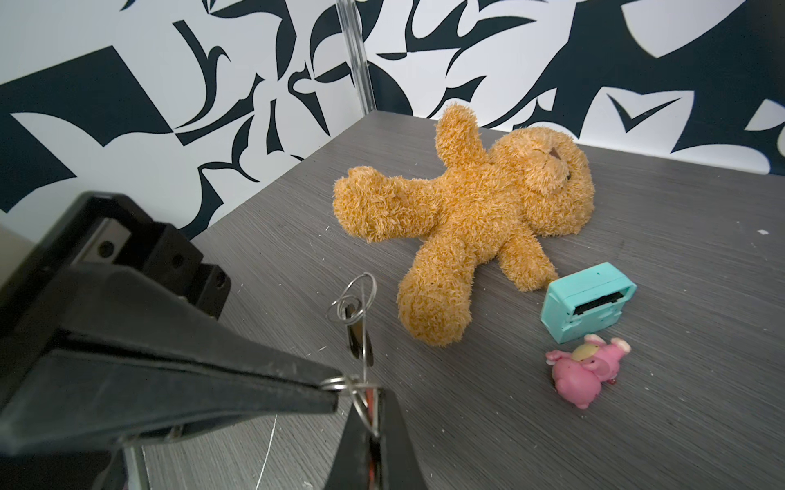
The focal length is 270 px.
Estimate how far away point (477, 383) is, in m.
0.266
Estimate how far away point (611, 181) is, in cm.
39.8
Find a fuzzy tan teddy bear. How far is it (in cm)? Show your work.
Position in the image: (513, 192)
Edge pixels: (436, 146), (526, 290)
Size in the image = √((526 - 436)² + (290 - 146)²) = 170 px
Real size ≈ 19.7 cm
Distance from the camera = focal length × real size / size in the image = 270 × 19.7 / 170 = 31.3 cm
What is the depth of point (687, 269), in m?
0.291
